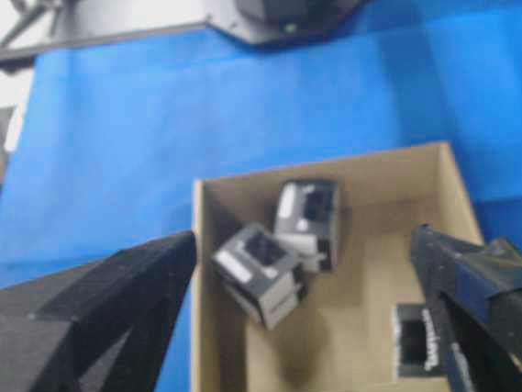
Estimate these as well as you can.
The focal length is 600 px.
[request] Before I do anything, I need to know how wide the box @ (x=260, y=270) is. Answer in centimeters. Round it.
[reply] Somewhere near 8 centimeters.
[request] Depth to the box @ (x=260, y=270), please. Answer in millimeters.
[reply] Approximately 463 millimeters.
